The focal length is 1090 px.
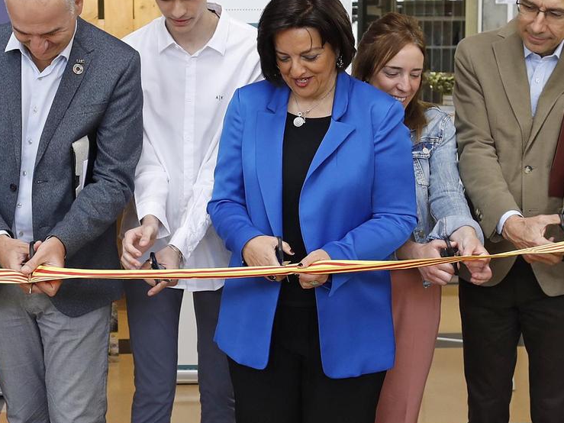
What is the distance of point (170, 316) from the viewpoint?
3.31m

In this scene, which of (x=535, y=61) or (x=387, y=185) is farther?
(x=535, y=61)

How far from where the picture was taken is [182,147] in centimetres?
327

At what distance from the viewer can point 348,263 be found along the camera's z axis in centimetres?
264

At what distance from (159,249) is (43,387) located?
1.74 feet

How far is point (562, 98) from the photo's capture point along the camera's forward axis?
3.19m

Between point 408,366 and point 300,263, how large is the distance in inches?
30.0

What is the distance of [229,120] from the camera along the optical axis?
9.31 ft

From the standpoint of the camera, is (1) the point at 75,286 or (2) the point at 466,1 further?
(2) the point at 466,1

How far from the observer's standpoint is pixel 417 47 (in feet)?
10.5

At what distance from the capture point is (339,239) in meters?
2.76

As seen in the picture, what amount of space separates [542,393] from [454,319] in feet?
11.6

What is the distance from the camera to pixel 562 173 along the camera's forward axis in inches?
126

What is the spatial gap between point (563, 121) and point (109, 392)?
2.87 metres

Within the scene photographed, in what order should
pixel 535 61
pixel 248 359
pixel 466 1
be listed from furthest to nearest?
pixel 466 1
pixel 535 61
pixel 248 359

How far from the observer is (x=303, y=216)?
273 cm

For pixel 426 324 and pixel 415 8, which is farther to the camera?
pixel 415 8

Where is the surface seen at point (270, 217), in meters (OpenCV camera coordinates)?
(-0.03, 0.02, 2.76)

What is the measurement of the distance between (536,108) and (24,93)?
1426 millimetres

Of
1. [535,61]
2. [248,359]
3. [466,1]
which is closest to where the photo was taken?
[248,359]

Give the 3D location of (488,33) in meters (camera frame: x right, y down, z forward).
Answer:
(0.59, -0.52, 3.36)

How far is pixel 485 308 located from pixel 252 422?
2.85ft

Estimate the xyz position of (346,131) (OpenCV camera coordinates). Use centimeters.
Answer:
(15, -19, 272)
